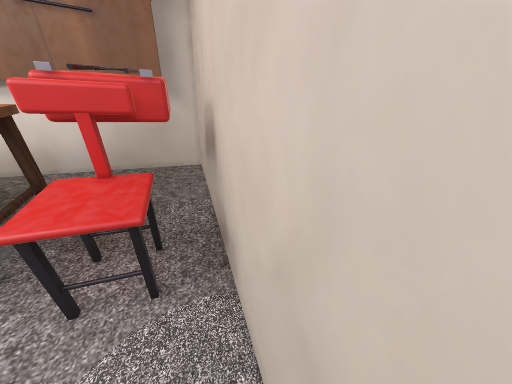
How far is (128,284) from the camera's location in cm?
101.4

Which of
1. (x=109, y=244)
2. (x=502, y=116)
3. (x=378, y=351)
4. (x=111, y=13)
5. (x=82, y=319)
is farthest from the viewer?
(x=111, y=13)

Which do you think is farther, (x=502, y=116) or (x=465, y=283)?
(x=465, y=283)

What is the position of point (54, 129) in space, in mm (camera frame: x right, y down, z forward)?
(-1834, -569, 1809)

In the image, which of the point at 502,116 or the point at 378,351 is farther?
the point at 378,351

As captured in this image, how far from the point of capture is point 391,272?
7.59 inches

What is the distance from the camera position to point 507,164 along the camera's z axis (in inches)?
4.55

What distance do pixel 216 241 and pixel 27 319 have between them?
34.63 inches

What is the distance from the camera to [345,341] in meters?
0.268

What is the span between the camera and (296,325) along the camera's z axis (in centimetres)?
40.6

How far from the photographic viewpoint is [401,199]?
0.577ft

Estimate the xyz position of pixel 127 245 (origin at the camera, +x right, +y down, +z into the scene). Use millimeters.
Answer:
(-800, 333, 1237)

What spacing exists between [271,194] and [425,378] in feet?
1.119

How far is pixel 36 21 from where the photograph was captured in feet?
4.574

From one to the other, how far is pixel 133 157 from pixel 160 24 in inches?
49.32

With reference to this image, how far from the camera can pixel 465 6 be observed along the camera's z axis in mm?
125

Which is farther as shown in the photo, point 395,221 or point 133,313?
point 133,313

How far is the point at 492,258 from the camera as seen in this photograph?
12.6cm

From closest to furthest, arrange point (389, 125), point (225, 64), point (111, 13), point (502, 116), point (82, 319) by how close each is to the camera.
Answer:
point (502, 116) → point (389, 125) → point (225, 64) → point (82, 319) → point (111, 13)

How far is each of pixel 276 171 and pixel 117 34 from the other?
1.998 m

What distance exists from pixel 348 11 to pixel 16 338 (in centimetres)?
141.9

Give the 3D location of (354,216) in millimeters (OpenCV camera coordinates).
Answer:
(114, 28, 229)

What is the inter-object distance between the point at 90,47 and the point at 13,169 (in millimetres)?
1371
